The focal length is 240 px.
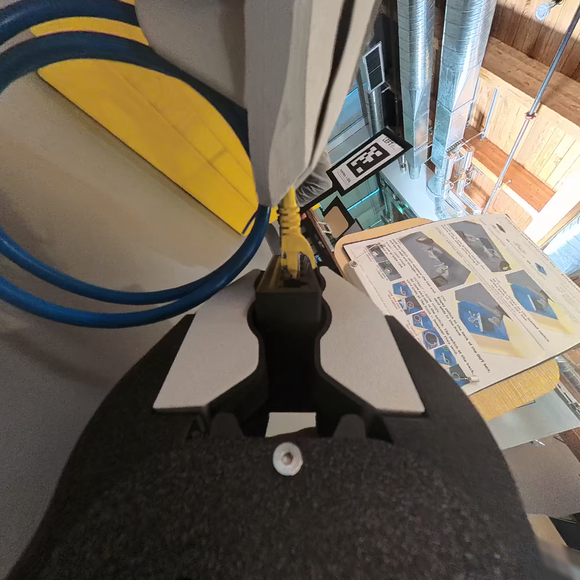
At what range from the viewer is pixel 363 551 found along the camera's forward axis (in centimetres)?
3.8

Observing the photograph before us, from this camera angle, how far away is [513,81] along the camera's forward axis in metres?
2.649

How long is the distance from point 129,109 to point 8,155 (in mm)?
115

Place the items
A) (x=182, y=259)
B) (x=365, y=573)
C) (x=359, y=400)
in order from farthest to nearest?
1. (x=182, y=259)
2. (x=359, y=400)
3. (x=365, y=573)

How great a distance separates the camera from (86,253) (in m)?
0.151

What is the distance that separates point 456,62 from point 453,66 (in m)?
0.076

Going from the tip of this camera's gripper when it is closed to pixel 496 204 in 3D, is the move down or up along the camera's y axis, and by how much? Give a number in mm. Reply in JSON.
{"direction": "up", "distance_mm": 1536}

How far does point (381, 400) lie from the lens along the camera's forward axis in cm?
6.4

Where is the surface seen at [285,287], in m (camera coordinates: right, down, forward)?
(-0.002, -0.001, 0.090)

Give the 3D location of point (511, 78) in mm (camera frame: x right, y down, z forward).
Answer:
(2425, -2310, 2664)

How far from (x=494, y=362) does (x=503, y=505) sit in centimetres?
39.9

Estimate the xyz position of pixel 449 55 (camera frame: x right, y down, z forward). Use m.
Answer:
(1.788, -2.637, 2.735)

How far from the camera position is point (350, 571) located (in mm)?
37

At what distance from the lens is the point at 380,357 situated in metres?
0.077

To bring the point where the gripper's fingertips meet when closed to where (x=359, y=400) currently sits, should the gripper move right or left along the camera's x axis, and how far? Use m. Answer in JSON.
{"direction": "right", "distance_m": 0.019}

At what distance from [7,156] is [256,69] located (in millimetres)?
173

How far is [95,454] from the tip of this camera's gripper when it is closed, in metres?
0.109

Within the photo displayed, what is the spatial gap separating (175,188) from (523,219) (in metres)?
5.376

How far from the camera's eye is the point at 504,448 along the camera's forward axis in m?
4.878

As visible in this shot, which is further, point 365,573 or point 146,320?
point 146,320

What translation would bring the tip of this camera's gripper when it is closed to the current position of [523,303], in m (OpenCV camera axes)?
(0.390, 0.033, 0.262)

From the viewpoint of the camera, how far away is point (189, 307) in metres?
0.105

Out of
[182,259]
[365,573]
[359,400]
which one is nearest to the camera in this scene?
[365,573]

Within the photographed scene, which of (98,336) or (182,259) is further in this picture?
(182,259)

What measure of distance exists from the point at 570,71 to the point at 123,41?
4151mm

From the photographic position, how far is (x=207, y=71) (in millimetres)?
72
